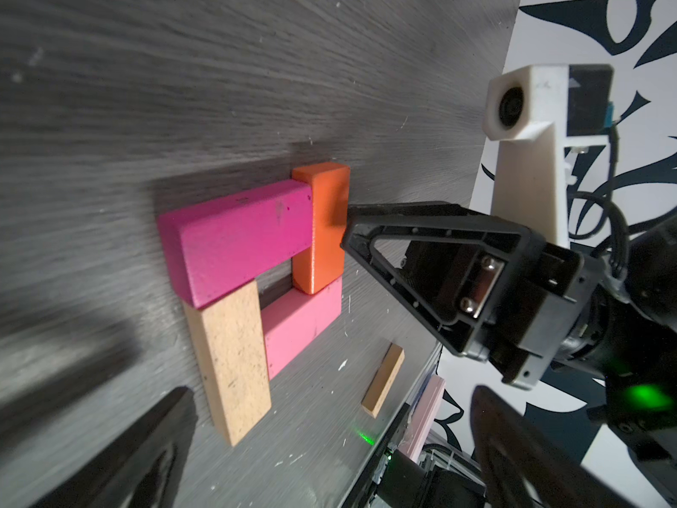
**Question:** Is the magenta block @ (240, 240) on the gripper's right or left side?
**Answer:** left

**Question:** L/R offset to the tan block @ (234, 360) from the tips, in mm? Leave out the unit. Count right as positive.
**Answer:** -38

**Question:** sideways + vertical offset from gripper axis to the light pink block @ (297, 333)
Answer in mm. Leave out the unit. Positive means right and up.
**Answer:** (-14, -21)

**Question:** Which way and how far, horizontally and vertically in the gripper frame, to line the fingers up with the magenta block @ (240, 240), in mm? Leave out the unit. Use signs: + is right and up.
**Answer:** (-31, 42)

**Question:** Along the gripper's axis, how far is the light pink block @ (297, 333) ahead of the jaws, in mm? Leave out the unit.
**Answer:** 52

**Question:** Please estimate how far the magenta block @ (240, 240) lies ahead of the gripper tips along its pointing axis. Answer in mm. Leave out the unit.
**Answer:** 30

